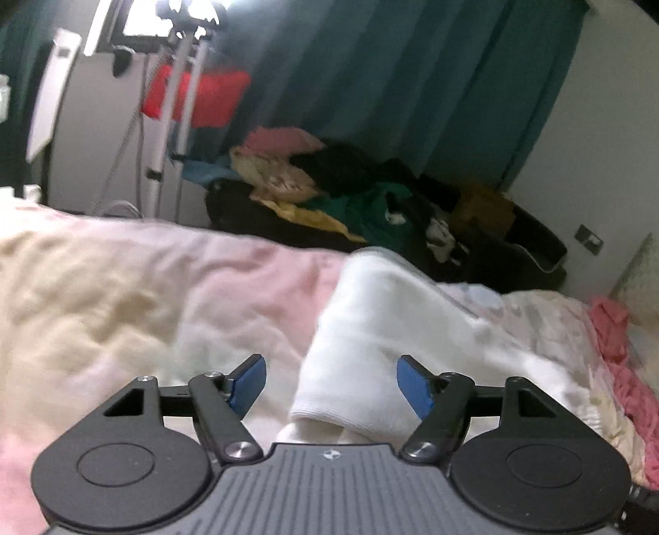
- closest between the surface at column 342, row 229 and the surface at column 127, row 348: the surface at column 127, row 348
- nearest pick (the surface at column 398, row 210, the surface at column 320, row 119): the surface at column 398, row 210
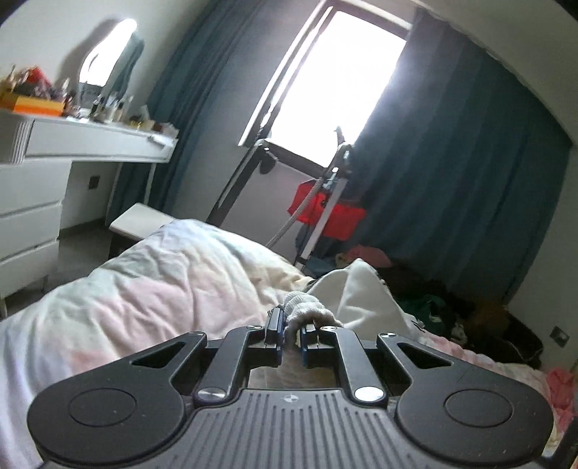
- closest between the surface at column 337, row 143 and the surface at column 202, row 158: the surface at column 337, row 143
